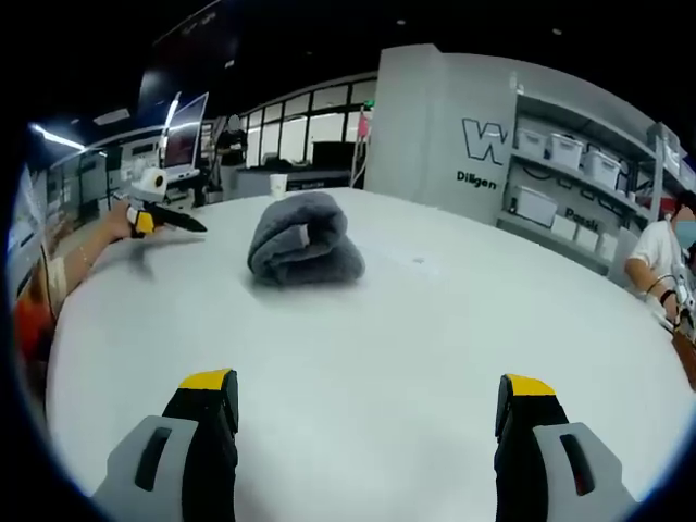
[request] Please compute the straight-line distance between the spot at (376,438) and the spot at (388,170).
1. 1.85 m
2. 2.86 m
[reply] 2
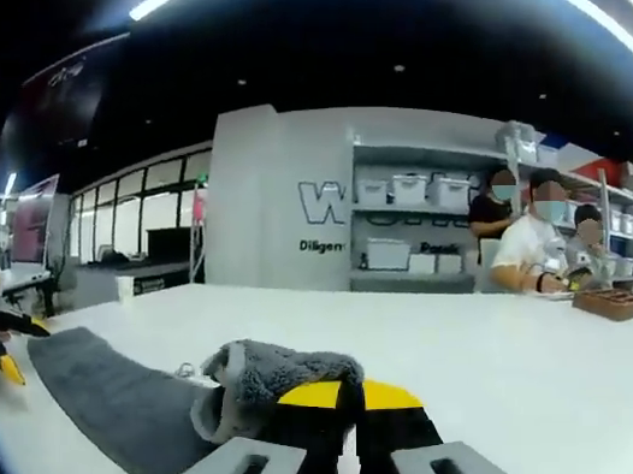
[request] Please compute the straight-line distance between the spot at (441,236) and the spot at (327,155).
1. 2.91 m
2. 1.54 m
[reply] 2
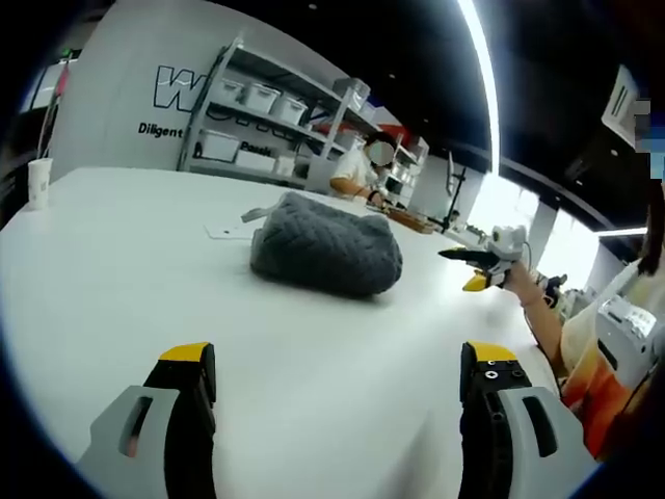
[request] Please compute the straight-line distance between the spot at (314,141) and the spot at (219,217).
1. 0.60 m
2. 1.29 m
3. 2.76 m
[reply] 3
